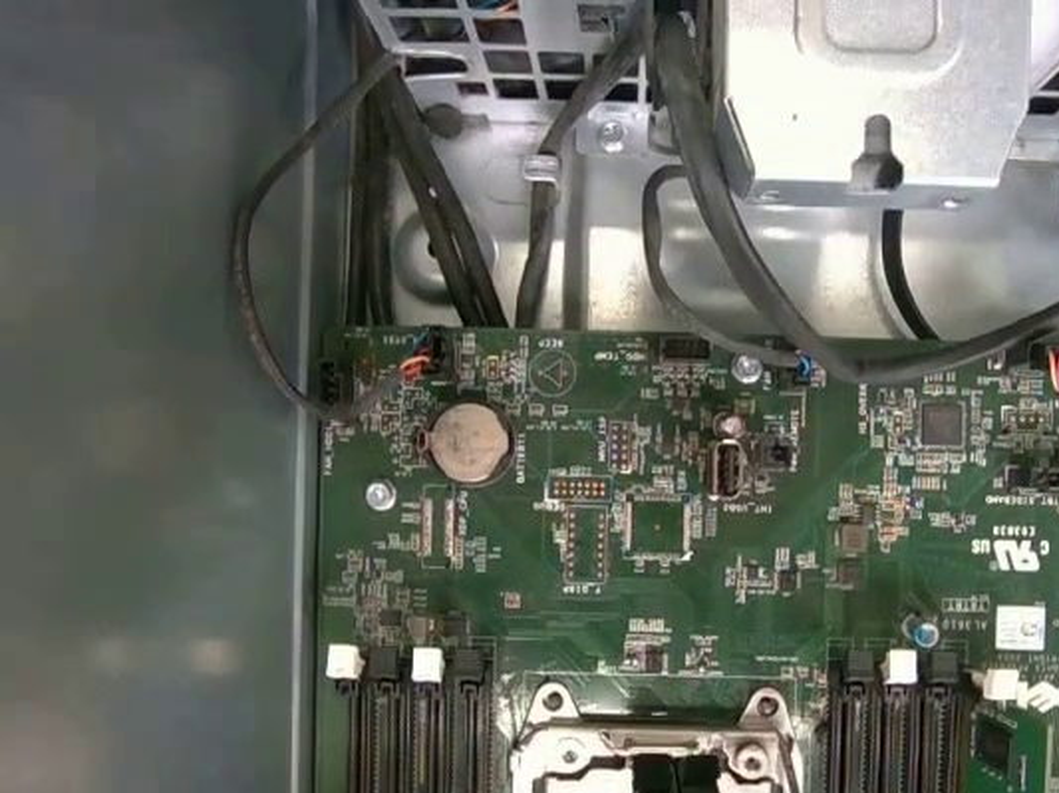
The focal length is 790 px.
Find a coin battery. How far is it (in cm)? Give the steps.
Location: (471, 444)
Opposite edges: (441, 413), (498, 471)
Apparent span = √((498 − 441)² + (471 − 413)²) = 81 px
Physical span ≈ 2.1 cm
Depth = focal length × physical span ÷ apparent span = 790 × 2.1 ÷ 81 = 20.5 cm
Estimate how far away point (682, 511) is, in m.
0.206
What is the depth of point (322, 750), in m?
0.204
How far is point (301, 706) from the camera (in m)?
0.200
